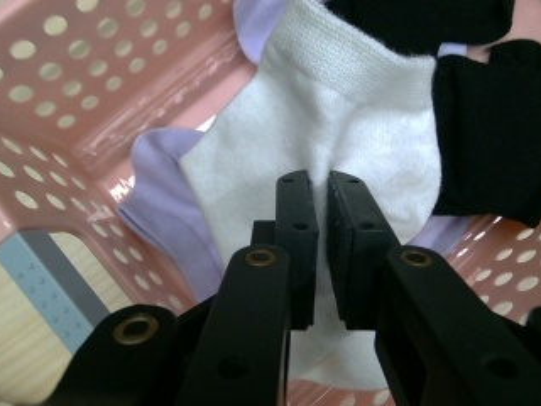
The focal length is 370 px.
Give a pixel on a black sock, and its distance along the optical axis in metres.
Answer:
[508, 127], 0.175 metres

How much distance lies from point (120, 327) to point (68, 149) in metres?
0.166

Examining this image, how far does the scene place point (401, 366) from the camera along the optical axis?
0.231ft

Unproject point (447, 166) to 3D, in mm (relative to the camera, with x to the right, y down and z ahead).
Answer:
(88, -18, 176)

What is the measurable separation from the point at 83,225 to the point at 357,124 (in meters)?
0.117

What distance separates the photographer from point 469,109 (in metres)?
0.178

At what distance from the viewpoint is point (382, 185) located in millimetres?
131

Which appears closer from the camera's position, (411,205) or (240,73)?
(411,205)

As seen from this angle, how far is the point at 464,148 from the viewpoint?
0.174 metres

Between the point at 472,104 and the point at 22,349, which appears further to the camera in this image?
the point at 22,349

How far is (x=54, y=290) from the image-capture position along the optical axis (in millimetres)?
117

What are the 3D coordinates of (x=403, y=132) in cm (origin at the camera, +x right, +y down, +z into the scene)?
(4.8, -2.5, 13.0)

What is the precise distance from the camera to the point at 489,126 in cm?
17.6

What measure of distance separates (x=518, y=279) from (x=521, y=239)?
37 millimetres

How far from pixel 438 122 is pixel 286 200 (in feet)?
0.400

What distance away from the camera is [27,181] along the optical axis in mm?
145

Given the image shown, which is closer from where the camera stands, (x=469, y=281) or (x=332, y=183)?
(x=332, y=183)

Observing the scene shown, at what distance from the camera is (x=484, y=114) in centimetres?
17.7

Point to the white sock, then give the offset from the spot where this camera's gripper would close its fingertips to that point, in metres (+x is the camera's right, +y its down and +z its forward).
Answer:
(332,127), offset (0.003, -0.031, 0.008)
